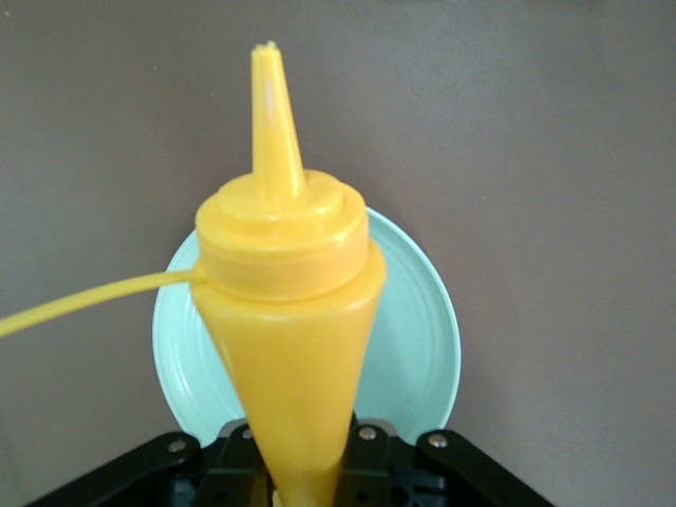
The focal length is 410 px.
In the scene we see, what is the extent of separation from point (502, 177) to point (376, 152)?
78mm

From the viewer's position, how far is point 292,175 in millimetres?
84

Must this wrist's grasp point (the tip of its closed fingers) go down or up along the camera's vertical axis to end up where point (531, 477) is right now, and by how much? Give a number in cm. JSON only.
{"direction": "down", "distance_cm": 8.2}

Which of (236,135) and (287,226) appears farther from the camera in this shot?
(236,135)

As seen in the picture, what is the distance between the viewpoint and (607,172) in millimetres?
234

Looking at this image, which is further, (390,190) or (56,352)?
(56,352)

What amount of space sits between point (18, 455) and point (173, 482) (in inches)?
13.66

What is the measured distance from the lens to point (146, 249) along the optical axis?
0.300 metres

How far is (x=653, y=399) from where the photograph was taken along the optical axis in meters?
0.240

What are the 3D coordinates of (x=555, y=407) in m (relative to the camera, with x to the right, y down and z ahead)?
(0.133, 0.094, 0.251)

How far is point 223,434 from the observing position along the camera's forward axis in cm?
11.7

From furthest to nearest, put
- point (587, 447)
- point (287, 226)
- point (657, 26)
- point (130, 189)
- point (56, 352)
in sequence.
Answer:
point (56, 352) → point (130, 189) → point (587, 447) → point (657, 26) → point (287, 226)

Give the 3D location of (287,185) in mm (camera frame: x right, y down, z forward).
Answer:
(-11, -14, 83)

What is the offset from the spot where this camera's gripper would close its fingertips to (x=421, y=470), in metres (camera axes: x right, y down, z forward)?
(0.032, -0.003, -0.057)

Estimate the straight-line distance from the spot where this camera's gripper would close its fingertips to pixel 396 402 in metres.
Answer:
0.112

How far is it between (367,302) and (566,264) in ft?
0.631

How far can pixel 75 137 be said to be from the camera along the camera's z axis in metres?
0.303

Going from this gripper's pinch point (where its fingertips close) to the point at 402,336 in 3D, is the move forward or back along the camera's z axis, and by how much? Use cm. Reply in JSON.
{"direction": "forward", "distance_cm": 9.3}

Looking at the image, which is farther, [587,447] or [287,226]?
[587,447]

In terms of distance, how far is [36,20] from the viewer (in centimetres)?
30.1

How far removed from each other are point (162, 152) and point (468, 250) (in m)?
0.221

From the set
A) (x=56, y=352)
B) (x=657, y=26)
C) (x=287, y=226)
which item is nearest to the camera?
(x=287, y=226)

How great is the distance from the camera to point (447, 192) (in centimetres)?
25.3

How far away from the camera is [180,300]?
27.5 cm

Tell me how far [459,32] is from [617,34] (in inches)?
3.38

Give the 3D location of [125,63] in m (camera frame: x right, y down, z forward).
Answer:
(-0.154, -0.137, 0.290)

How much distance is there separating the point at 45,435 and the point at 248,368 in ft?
1.183
